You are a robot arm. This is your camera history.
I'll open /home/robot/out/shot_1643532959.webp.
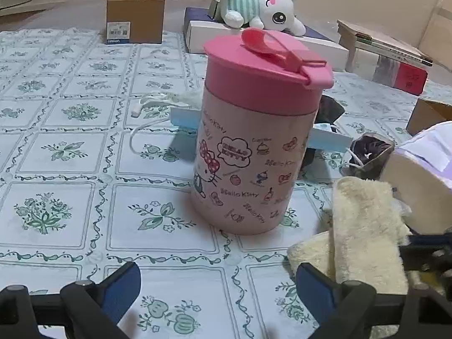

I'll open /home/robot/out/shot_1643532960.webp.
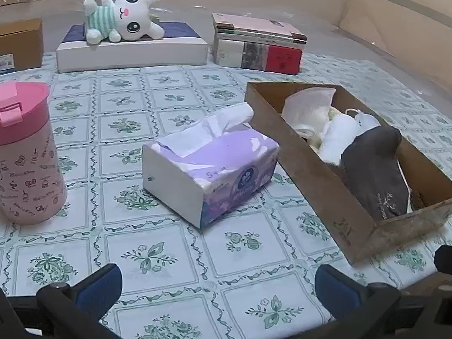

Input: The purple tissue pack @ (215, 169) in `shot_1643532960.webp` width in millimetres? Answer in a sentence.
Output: Edge to edge, the purple tissue pack @ (215, 169) in `shot_1643532960.webp` spans 147mm.
